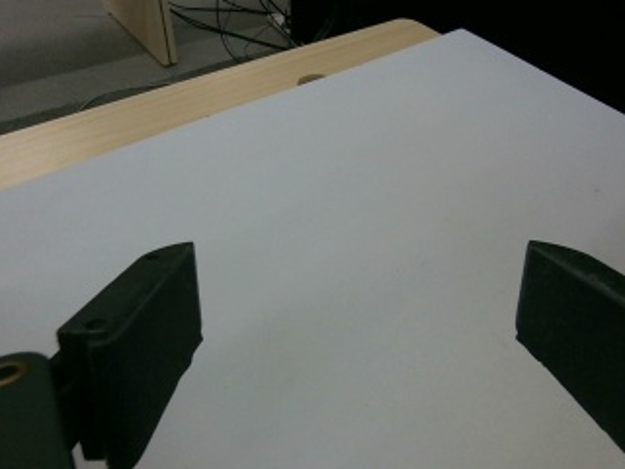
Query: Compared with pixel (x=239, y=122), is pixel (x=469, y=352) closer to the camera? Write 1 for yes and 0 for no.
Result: 1
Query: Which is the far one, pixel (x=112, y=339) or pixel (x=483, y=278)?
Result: pixel (x=483, y=278)
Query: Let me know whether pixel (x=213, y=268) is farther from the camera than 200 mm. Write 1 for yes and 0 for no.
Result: 1
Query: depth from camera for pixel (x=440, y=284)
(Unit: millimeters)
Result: 311 mm
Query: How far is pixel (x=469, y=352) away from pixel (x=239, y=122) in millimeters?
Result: 291 mm
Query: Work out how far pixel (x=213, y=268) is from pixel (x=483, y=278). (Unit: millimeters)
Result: 201 mm
